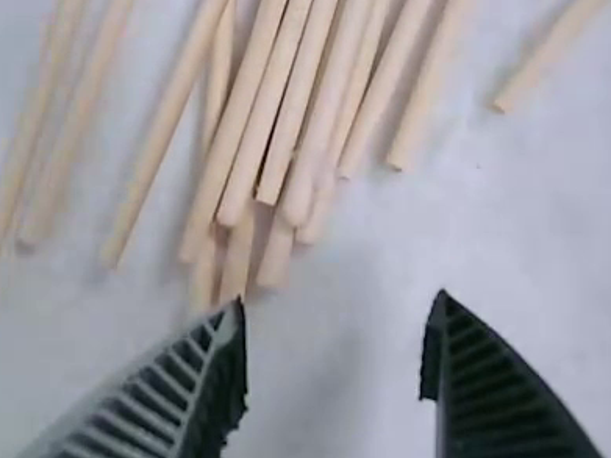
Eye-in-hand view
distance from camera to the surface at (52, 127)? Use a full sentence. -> The range from the camera to the surface at (52, 127) is 0.187 m.
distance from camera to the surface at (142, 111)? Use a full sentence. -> The range from the camera to the surface at (142, 111) is 0.182 m.
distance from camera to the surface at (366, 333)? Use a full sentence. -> The range from the camera to the surface at (366, 333) is 0.166 m.
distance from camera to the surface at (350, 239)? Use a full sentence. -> The range from the camera to the surface at (350, 239) is 0.171 m.
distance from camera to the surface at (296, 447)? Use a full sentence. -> The range from the camera to the surface at (296, 447) is 0.164 m.
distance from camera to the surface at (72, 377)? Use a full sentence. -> The range from the camera to the surface at (72, 377) is 0.178 m.
